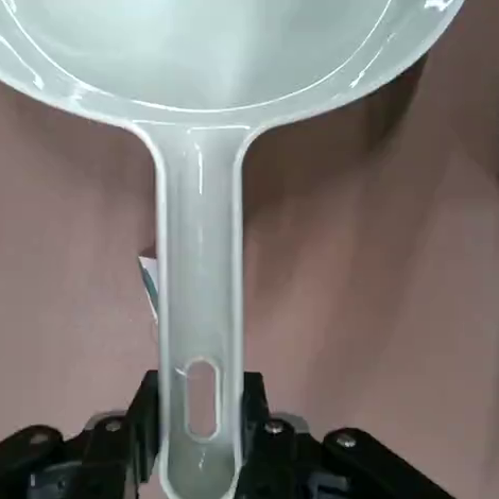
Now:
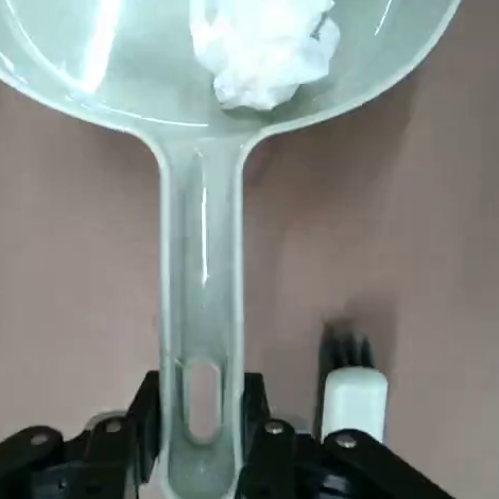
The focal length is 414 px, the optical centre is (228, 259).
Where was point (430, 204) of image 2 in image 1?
out of view
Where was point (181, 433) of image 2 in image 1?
moved
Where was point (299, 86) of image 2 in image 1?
out of view
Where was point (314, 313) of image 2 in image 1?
out of view
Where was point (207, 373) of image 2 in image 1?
moved
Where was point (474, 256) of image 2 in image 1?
out of view
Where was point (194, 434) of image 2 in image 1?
moved
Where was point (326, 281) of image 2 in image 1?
out of view
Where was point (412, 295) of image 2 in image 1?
out of view
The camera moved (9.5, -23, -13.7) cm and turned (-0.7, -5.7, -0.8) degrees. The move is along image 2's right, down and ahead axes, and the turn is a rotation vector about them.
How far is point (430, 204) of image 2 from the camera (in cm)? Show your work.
Match in image 1: out of view, so can't triangulate
Estimated depth ≈ 27.9 cm
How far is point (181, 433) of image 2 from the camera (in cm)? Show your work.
Match in image 1: it moved, so can't triangulate
Estimated depth ≈ 14.5 cm
